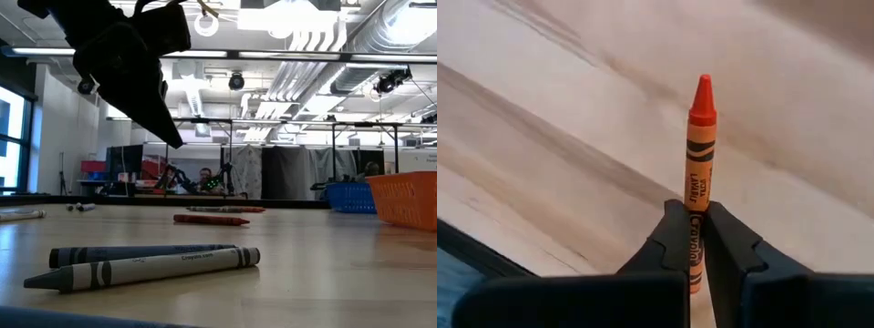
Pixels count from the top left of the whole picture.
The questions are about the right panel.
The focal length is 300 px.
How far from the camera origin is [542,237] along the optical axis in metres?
0.18

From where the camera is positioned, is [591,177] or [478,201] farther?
[478,201]

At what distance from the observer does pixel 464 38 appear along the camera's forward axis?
14.8 centimetres

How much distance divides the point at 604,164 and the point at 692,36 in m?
0.07

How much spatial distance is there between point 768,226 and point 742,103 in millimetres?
60

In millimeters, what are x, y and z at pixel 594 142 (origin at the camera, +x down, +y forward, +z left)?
(-11, 148, 30)

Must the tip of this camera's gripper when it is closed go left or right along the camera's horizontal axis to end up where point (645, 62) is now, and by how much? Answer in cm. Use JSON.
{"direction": "left", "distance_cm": 2.2}

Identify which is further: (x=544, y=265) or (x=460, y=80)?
(x=544, y=265)

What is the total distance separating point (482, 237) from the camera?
7.41 inches

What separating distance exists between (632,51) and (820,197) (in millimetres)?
106

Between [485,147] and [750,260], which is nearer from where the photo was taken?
[750,260]

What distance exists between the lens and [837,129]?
0.12 metres

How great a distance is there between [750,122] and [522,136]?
0.376ft

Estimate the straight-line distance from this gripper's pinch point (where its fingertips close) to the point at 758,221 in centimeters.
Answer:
4.5

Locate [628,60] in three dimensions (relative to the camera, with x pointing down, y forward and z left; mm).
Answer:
(-46, 131, 12)

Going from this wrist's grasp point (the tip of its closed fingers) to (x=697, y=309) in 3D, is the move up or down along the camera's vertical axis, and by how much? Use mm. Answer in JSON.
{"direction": "down", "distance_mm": 63}

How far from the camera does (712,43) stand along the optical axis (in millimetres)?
120

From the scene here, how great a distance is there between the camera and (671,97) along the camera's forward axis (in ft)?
0.43

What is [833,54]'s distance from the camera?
0.11m

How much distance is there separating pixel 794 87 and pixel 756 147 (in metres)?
0.03

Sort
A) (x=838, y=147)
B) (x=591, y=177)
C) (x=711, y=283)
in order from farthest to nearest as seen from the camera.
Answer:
1. (x=591, y=177)
2. (x=838, y=147)
3. (x=711, y=283)

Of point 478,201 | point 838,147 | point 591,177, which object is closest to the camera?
point 838,147

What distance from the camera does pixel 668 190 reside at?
14.6cm

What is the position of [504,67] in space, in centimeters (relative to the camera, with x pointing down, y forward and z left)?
(-4.7, 14.8, 7.3)

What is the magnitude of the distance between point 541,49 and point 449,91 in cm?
6.0

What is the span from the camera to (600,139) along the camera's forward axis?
14.7 centimetres

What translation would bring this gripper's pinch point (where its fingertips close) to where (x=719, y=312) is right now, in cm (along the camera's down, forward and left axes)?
(2.2, -2.9, 0.0)
